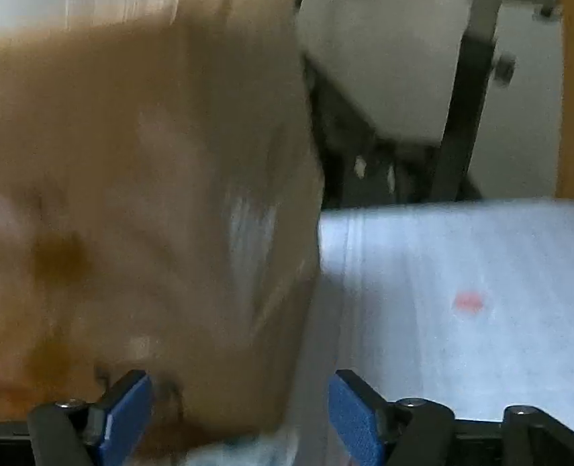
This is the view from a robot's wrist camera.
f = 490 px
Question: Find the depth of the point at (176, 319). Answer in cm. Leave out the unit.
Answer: 20.0

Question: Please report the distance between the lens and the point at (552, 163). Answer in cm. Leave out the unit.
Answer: 110.3

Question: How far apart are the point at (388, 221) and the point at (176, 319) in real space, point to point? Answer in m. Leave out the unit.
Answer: 0.342

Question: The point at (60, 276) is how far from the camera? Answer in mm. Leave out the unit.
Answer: 200

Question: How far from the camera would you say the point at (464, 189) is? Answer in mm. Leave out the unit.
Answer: 1073

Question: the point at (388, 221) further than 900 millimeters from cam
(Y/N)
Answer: N.

